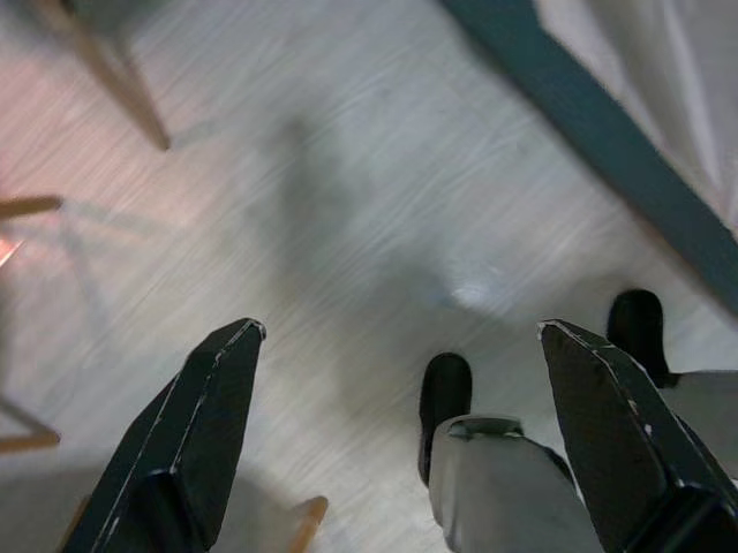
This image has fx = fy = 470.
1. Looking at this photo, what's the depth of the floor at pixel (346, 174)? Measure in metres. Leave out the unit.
0.66
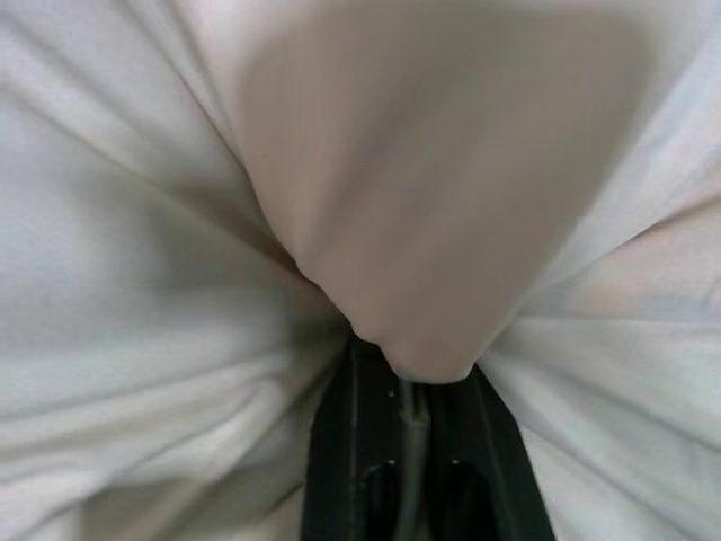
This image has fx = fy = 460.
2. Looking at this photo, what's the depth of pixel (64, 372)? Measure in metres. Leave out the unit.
0.07
